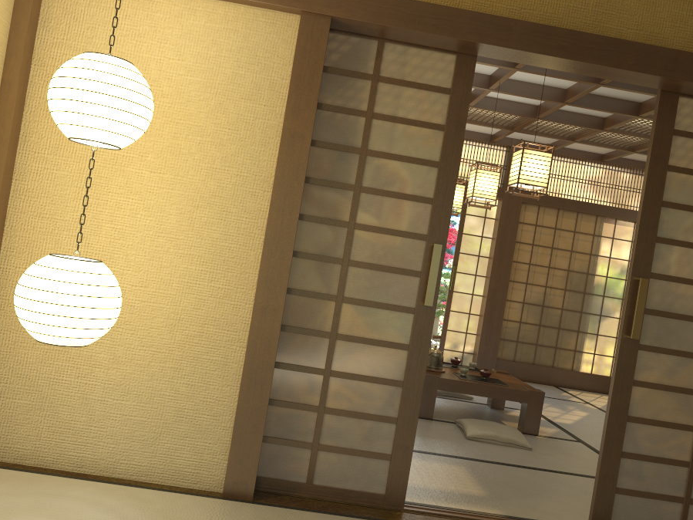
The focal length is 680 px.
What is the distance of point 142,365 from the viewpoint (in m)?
3.10

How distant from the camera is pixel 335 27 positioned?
3239 mm

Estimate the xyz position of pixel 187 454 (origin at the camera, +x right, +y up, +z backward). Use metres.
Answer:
(-0.73, -0.89, -3.13)

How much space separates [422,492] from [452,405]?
268cm

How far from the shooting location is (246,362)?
3093 millimetres

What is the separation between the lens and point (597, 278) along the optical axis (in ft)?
29.0

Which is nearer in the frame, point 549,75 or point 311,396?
point 311,396

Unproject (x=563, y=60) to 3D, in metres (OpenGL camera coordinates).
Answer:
(1.01, 0.93, -3.21)

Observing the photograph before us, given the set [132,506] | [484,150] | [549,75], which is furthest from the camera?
[484,150]

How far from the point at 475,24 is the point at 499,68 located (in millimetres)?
3057

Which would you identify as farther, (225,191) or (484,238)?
(484,238)

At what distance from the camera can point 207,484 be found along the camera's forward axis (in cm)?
314

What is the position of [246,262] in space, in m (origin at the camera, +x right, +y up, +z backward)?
(-0.46, -0.01, -3.14)

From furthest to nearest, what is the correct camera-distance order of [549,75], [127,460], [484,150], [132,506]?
[484,150]
[549,75]
[127,460]
[132,506]

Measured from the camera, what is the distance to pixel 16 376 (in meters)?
3.05

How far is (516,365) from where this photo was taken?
28.6 feet

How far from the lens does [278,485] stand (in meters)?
3.28

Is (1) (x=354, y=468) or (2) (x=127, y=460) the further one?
(1) (x=354, y=468)

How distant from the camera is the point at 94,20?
10.1ft

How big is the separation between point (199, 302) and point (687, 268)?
2.40 m

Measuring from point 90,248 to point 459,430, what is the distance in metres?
3.24

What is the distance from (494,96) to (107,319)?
18.1 ft

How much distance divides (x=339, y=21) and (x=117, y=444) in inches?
86.1
